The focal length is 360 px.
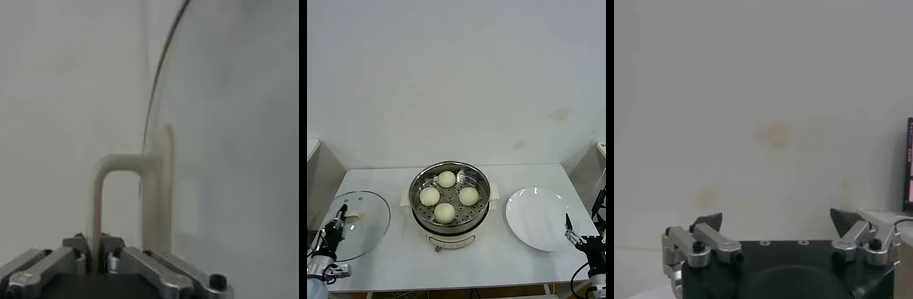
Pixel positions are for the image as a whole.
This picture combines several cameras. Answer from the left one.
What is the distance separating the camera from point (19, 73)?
0.553 metres

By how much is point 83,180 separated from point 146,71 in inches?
8.11

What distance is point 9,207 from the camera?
564 mm

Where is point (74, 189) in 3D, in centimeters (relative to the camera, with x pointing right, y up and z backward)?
(-12.5, -6.8, -58.1)

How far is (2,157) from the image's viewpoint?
55.6cm

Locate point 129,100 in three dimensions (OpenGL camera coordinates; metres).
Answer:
(-0.034, 0.080, -0.586)

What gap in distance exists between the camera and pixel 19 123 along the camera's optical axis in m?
0.558

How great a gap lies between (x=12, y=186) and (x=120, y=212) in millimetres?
188

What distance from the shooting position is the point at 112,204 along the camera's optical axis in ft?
1.948

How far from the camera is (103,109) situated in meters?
0.580

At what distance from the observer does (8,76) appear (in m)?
0.549

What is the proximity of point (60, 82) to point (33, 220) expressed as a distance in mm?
235

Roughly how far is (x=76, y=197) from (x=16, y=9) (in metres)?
0.324

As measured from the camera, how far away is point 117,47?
57.8 cm
